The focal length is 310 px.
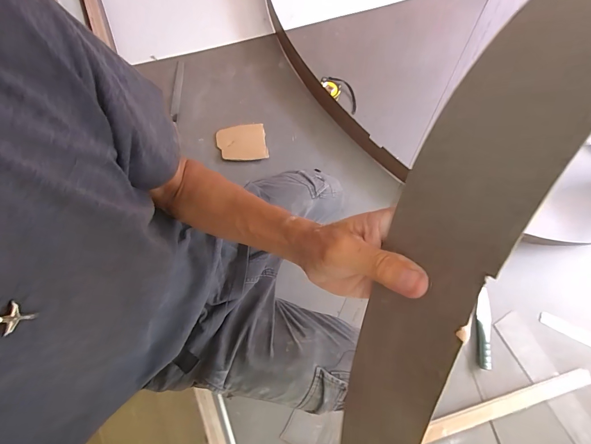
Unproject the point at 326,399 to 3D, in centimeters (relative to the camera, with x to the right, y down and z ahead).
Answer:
(5.1, 28.7, 50.5)

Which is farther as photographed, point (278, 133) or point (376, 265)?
point (278, 133)

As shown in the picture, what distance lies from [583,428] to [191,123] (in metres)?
1.318

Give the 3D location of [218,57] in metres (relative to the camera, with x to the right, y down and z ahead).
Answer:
(-0.234, -0.499, 0.950)

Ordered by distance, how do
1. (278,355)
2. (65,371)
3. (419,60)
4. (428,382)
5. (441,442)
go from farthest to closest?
(419,60)
(441,442)
(278,355)
(65,371)
(428,382)

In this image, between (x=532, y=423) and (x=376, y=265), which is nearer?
(x=376, y=265)

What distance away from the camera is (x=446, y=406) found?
790 millimetres

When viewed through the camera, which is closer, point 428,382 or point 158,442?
point 428,382

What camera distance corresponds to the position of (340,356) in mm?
516

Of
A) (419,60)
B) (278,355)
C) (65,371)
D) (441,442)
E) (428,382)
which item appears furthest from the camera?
(419,60)

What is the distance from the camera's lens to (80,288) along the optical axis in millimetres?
228

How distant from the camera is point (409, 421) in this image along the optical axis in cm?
21.6

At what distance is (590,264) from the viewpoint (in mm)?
892

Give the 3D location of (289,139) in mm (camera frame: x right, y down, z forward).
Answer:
(-16, -242, 920)

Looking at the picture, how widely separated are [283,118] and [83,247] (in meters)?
0.779

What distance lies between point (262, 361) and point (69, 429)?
0.263 meters

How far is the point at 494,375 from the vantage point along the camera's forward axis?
821 millimetres

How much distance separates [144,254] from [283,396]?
1.135 ft

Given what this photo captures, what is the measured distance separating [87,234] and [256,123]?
744 mm

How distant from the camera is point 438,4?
108.6 cm

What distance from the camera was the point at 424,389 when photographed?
7.77 inches

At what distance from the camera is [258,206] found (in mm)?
326

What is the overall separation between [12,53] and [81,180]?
0.077m
